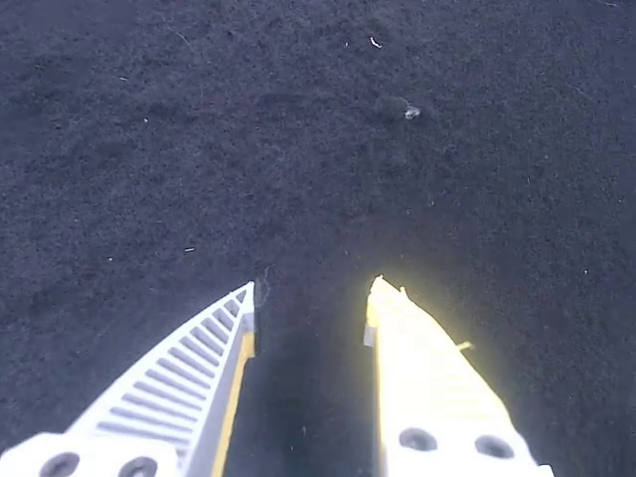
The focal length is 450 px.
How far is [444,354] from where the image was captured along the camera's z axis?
10.1 centimetres

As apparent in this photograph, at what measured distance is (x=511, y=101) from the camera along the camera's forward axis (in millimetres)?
239

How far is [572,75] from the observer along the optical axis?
262mm

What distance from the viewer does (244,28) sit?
201 millimetres

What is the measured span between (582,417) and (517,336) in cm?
4.4

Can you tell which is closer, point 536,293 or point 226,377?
point 226,377

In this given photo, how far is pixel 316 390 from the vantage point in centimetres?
16.4

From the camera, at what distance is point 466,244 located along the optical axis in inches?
7.97

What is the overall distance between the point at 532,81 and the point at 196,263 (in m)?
0.207

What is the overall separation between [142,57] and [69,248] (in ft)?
0.272

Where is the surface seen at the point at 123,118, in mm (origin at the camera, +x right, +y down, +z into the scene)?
(-70, -44, 174)

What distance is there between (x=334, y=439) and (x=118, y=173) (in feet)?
0.407

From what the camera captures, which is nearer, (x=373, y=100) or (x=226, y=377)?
(x=226, y=377)

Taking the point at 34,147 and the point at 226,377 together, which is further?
the point at 34,147

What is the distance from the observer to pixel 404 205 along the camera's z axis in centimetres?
19.9

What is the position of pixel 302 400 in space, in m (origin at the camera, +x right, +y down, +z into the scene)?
(-0.001, 0.060, 0.161)

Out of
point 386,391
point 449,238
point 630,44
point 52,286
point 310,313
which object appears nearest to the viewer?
point 386,391

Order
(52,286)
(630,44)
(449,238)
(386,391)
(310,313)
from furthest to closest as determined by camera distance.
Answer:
(630,44)
(449,238)
(310,313)
(52,286)
(386,391)

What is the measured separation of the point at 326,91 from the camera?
0.670 feet

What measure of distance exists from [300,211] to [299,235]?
1.0 cm

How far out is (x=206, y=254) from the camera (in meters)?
0.168

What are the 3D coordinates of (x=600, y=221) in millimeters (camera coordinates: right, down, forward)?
(152, -6, 233)

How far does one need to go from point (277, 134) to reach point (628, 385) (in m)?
0.196
